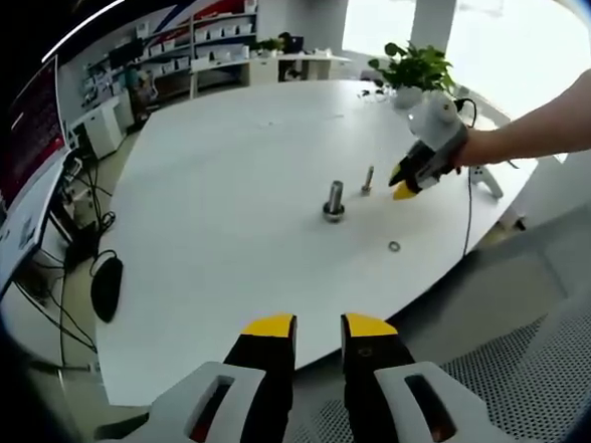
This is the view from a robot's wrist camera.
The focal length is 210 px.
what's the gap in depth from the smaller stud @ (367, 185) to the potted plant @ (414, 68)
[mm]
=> 264 mm
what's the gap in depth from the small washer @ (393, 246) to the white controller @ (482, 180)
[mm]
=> 105 mm
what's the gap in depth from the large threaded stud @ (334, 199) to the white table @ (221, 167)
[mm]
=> 135 mm
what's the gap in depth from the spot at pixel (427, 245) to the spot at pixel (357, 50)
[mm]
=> 2553 mm
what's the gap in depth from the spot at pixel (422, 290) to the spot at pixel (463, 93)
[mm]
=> 483 mm
